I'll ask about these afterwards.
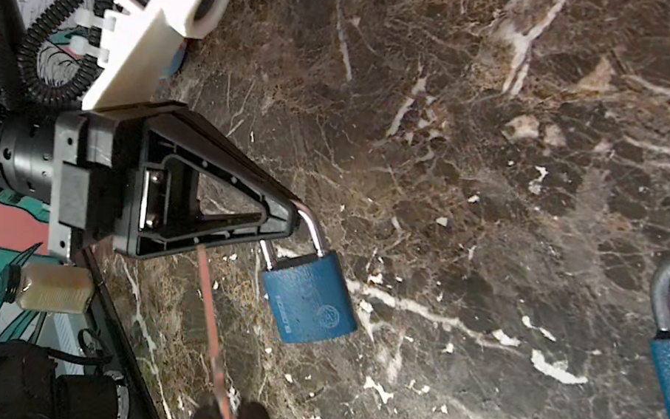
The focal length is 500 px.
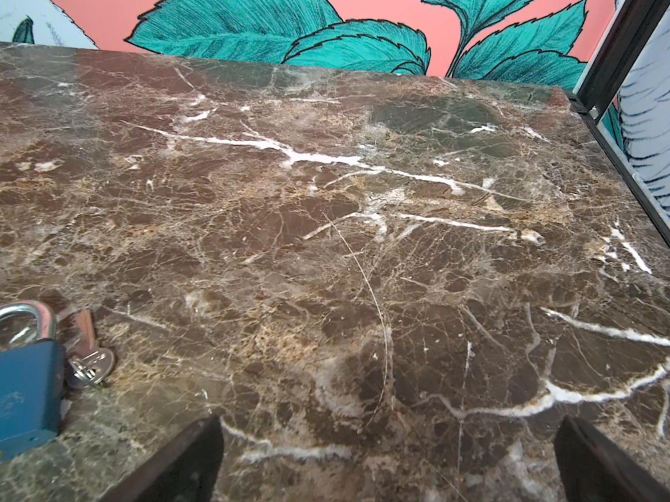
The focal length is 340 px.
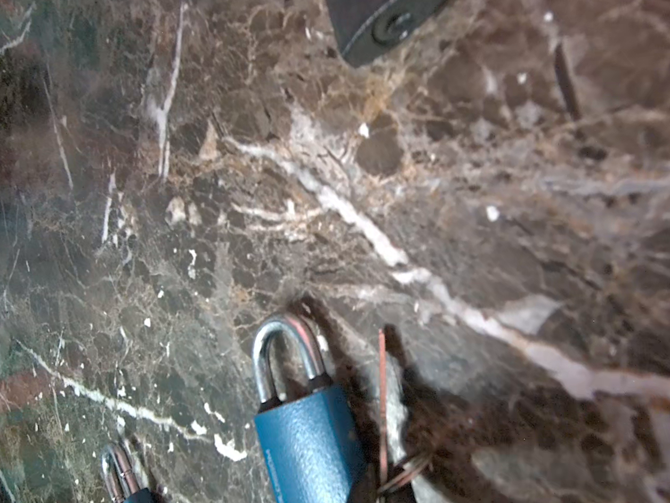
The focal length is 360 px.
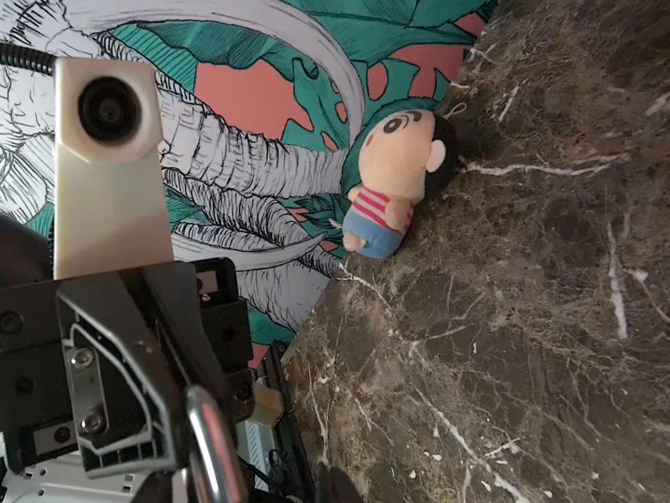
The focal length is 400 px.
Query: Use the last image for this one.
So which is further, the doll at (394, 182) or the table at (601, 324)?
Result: doll
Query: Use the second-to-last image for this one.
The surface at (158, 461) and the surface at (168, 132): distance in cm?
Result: 15.4
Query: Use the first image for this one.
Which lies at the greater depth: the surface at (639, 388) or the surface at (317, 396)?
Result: surface at (317, 396)
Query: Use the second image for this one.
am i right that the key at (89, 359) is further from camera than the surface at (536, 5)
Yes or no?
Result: no
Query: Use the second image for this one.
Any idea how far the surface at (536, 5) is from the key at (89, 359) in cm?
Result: 47.0
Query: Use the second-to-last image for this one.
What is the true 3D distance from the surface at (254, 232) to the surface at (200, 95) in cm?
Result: 6.4
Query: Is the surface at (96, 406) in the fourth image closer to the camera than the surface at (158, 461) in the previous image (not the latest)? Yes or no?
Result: yes
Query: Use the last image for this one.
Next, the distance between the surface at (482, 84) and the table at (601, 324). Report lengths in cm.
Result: 32.2
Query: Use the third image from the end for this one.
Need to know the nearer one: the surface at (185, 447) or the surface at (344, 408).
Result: surface at (185, 447)
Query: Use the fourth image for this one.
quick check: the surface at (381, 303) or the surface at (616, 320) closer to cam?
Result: surface at (616, 320)
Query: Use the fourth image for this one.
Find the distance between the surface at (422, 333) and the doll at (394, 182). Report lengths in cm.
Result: 16.2
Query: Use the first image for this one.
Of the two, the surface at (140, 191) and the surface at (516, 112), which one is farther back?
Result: surface at (516, 112)
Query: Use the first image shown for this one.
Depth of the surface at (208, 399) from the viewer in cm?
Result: 40.4
